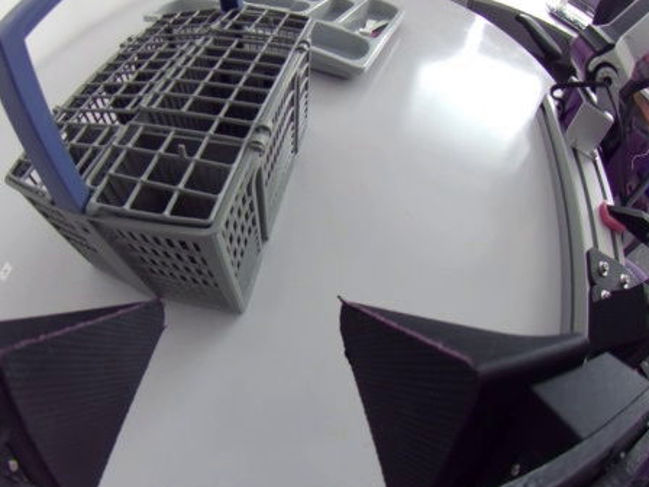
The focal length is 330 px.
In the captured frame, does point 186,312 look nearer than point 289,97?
No

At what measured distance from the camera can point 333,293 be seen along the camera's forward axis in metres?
0.241

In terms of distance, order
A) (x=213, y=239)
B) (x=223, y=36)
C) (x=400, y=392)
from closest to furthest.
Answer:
(x=400, y=392), (x=213, y=239), (x=223, y=36)

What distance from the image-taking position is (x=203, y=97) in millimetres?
160

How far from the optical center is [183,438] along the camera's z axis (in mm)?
176

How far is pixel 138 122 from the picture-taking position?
0.468 ft

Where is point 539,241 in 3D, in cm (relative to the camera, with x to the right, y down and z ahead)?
(22.4, 0.2, 28.7)

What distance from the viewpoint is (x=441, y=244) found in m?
0.272

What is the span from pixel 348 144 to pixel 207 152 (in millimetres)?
199

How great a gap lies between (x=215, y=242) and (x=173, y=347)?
0.402 ft

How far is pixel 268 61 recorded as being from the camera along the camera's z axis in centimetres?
18.8

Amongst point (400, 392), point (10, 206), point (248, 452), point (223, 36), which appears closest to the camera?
point (400, 392)

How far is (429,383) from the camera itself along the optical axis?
0.058 m

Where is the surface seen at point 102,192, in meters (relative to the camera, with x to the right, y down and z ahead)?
(-0.098, -0.022, 0.121)

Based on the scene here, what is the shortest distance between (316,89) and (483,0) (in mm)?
938

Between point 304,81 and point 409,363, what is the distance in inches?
8.86

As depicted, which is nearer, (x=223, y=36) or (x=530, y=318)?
(x=223, y=36)

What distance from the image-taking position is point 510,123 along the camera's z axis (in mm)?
379

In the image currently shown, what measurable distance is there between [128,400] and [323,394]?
0.153 m

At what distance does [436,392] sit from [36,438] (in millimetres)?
73

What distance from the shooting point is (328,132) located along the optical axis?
324mm

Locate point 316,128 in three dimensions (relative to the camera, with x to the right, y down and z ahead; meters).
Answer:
(-0.006, -0.119, 0.326)

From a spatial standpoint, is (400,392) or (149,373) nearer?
(400,392)
